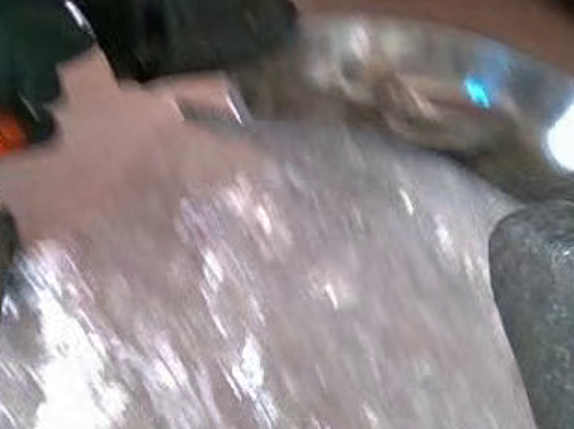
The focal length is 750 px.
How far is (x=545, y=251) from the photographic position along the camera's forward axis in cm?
9.0

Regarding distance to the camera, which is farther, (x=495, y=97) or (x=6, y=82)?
(x=495, y=97)

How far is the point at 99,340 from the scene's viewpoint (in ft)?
0.537

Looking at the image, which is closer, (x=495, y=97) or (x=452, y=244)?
(x=452, y=244)

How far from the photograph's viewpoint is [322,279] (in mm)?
178

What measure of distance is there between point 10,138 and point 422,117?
0.196 metres

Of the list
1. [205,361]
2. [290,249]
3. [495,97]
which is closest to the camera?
[205,361]

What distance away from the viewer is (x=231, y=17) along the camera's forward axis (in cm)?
19.7

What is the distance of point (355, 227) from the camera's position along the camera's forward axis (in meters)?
0.193

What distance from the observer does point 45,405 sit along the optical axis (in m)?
0.153

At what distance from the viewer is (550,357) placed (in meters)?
0.088

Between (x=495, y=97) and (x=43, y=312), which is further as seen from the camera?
(x=495, y=97)

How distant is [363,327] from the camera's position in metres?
0.170

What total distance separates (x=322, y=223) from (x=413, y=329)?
0.036m

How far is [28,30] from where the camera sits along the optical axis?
170mm

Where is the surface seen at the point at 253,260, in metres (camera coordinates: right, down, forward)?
(-0.008, 0.011, 0.179)

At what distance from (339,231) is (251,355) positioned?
4.4 cm

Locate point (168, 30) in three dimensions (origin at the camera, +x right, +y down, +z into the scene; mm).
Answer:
(-30, -46, 182)

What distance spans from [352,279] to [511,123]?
168 mm

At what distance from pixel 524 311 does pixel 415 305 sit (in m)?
0.084

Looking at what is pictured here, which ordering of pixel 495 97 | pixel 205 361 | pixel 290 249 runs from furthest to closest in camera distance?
pixel 495 97 → pixel 290 249 → pixel 205 361

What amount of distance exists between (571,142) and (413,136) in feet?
0.199

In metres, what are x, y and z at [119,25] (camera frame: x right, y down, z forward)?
(-0.041, -0.046, 0.178)
